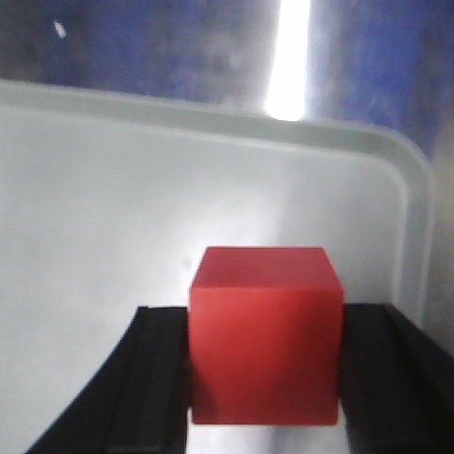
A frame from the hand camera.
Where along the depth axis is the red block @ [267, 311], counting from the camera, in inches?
4.0
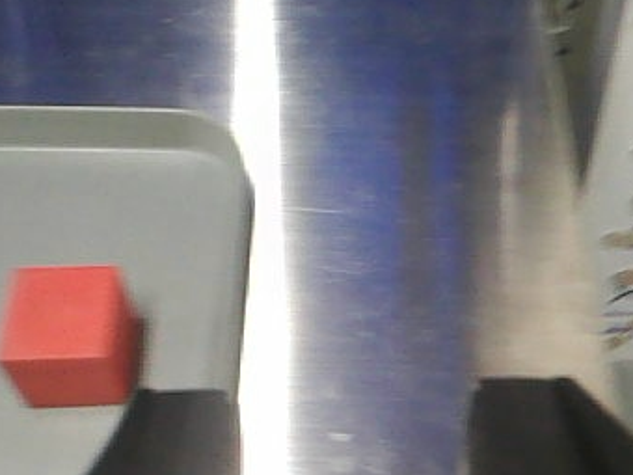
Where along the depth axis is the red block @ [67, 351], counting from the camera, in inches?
11.2
